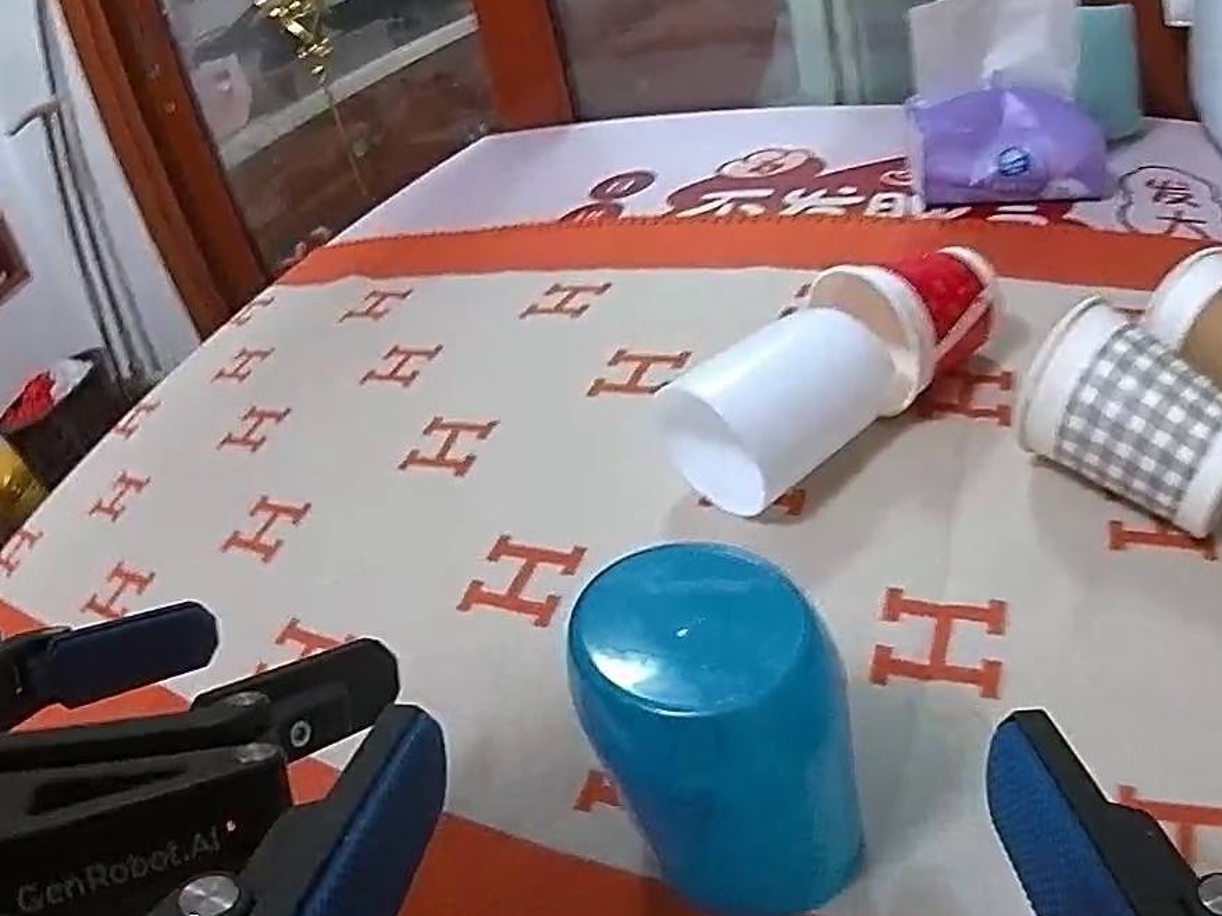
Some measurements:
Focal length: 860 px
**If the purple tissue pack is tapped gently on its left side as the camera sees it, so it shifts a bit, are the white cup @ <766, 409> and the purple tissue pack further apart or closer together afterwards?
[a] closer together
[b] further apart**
b

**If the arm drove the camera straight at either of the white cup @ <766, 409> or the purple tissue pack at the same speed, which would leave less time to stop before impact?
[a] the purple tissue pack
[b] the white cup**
b

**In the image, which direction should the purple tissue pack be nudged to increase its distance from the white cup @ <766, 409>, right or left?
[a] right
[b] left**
a

